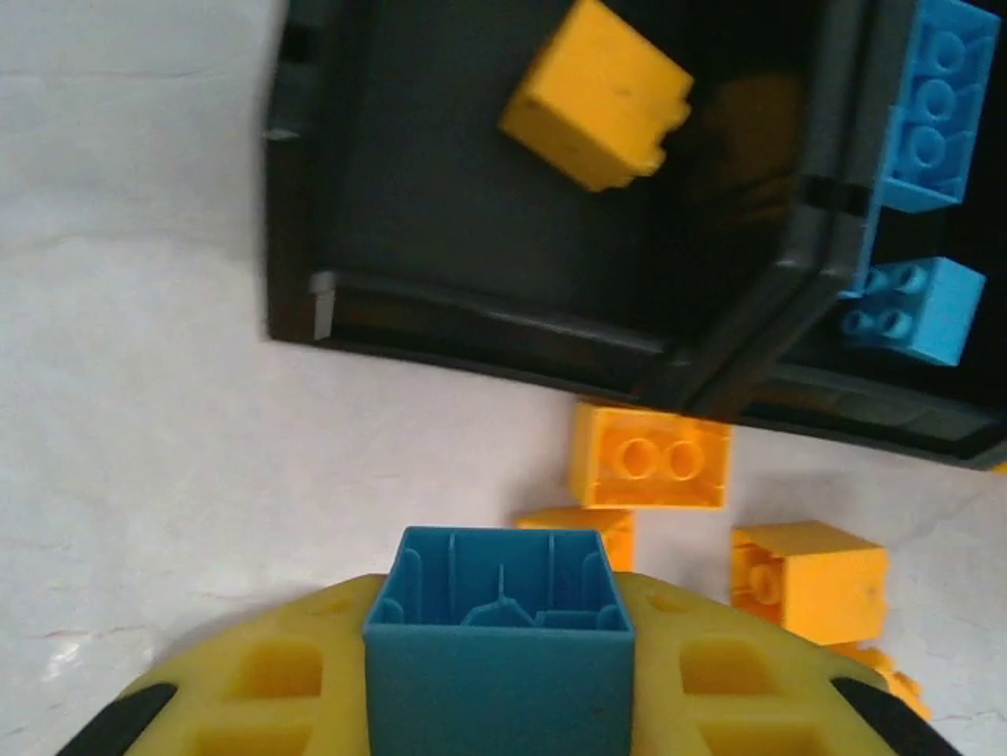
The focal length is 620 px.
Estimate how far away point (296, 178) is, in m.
0.124
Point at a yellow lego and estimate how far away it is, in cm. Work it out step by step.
Position in the image: (600, 98)
Opposite edges: (537, 57), (659, 140)
Apparent size = sqrt((659 - 537)^2 + (140 - 57)^2) = 148 px
Actual size: about 4.1 cm
Depth = focal length * actual size / apparent size = 620 * 4.1 / 148 = 17.2 cm
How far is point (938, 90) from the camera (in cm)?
20.5
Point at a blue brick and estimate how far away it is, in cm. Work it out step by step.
Position in the image: (497, 630)
Opposite edges: (365, 641), (633, 641)
Apparent size = 633 - 365 = 268 px
Actual size: about 3.0 cm
Depth = focal length * actual size / apparent size = 620 * 3.0 / 268 = 6.9 cm
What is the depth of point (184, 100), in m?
0.179
